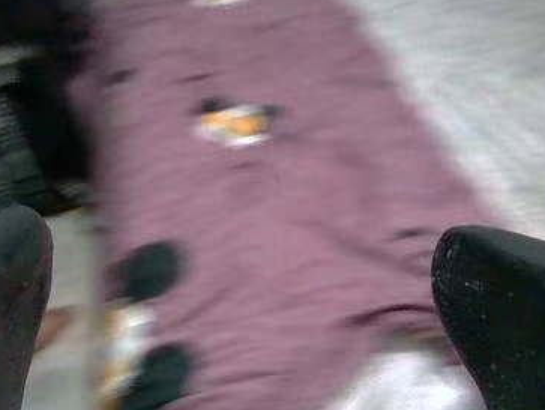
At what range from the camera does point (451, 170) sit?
753 mm

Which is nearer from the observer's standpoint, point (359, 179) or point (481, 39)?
point (359, 179)

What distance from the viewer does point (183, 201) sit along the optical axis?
732 mm

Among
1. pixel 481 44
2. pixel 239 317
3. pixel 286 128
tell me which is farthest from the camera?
pixel 481 44

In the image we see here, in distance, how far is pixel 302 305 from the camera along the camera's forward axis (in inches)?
23.17

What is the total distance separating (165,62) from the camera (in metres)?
1.010

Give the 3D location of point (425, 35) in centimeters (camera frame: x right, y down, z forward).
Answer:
(26.1, -29.2, 109.2)

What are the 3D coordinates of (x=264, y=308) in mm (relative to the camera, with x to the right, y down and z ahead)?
(-8, 99, 588)

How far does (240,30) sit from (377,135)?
1.318 feet

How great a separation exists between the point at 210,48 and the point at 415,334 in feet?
2.239

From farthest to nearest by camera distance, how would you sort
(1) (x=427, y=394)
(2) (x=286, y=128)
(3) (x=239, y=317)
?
(2) (x=286, y=128), (3) (x=239, y=317), (1) (x=427, y=394)

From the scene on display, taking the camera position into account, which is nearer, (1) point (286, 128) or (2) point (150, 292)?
(2) point (150, 292)

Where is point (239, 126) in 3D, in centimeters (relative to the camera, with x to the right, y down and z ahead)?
(-4.8, -10.8, 85.7)

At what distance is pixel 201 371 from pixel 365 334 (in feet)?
0.474

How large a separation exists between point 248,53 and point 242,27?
8.8 cm

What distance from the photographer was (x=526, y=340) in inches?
3.19

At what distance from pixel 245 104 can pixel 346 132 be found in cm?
16.5

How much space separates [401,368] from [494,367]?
1.391 feet

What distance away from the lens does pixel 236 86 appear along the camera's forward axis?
3.099 ft

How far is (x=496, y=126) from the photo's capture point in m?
0.854

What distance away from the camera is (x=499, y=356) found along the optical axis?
89mm

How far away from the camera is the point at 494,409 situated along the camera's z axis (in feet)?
0.300

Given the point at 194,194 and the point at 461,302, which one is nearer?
the point at 461,302
